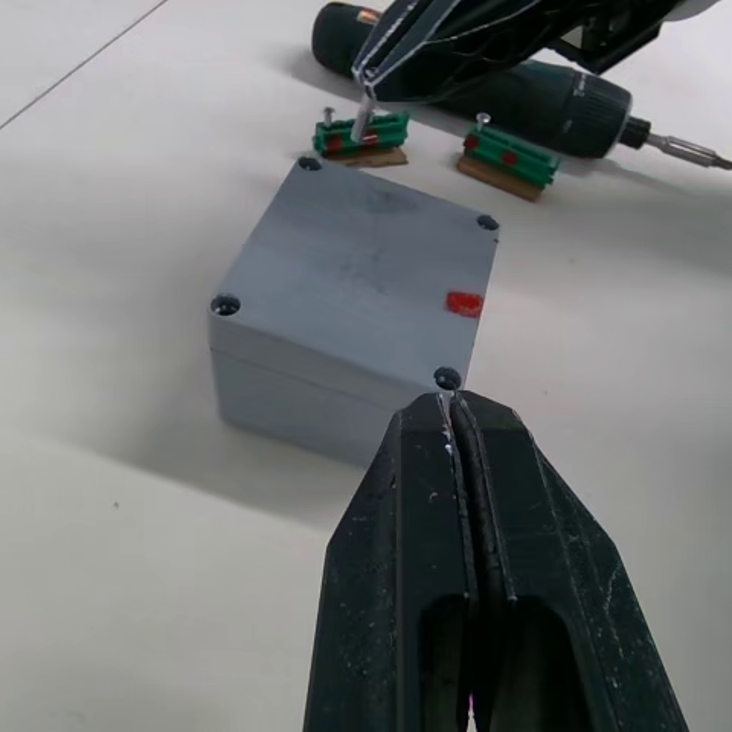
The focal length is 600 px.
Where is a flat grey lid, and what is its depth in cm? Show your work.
Location: (359, 264)
Opposite edges: (243, 249), (473, 303)
Size in the image = sqrt((473 - 243)^2 + (303 - 249)^2) = 236 px
Real size ≈ 6.6 cm
Distance = focal length * real size / size in the image = 600 * 6.6 / 236 = 16.8 cm
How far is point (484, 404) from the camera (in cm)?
8.4
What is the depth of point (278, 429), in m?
0.19
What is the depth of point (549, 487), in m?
0.07
